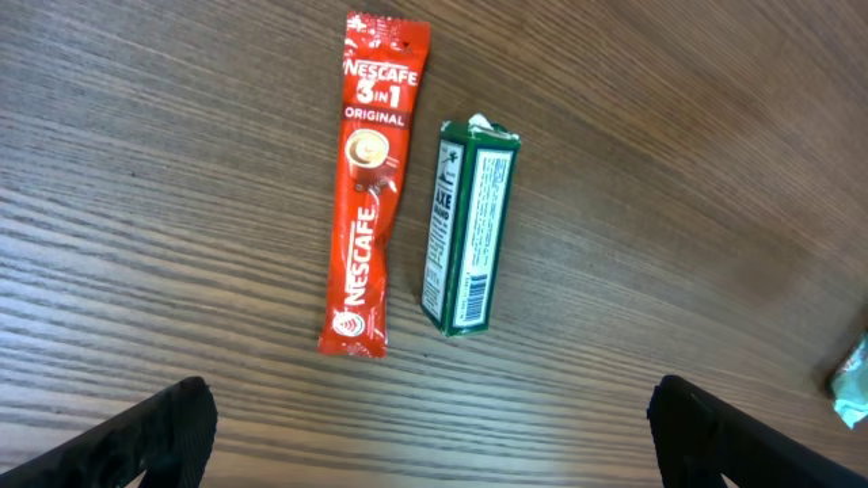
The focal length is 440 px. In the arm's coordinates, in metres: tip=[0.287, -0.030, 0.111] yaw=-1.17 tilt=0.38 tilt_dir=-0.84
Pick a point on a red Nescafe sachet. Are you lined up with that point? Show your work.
Red Nescafe sachet: pixel (365, 190)
Going straight down, the gripper lands at: (342, 238)
Gap right in the image ≈ 0.011 m
Gap up in the image ≈ 0.021 m
Image right, in the arm's axes = (cos(yaw), sin(yaw)) = (cos(-1.17), sin(-1.17)) = (0.390, -0.921)
Image up, in the arm's axes = (-sin(yaw), cos(yaw)) = (0.921, 0.390)
Move = gap right × image right + gap up × image up = 0.011 × (0.390, -0.921) + 0.021 × (0.921, 0.390) = (0.024, -0.002) m
Goal = tip + move = (0.287, -0.030) + (0.024, -0.002) = (0.311, -0.032) m
Distance to move = √(0.024² + (-0.002)²) = 0.024 m
Lined up (within 0.02 m)? 0.024 ≥ 0.02, so no
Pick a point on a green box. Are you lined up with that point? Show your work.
Green box: pixel (465, 232)
Going straight down, the gripper lands at: (342, 238)
Gap right in the image ≈ 0.050 m
Gap up in the image ≈ 0.005 m
Image right, in the arm's axes = (cos(yaw), sin(yaw)) = (cos(-1.17), sin(-1.17)) = (0.390, -0.921)
Image up, in the arm's axes = (-sin(yaw), cos(yaw)) = (0.921, 0.390)
Move = gap right × image right + gap up × image up = 0.050 × (0.390, -0.921) + 0.005 × (0.921, 0.390) = (0.024, -0.044) m
Goal = tip + move = (0.287, -0.030) + (0.024, -0.044) = (0.311, -0.074) m
Distance to move = √(0.024² + (-0.044)²) = 0.050 m
Lined up (within 0.02 m)? 0.050 ≥ 0.02, so no
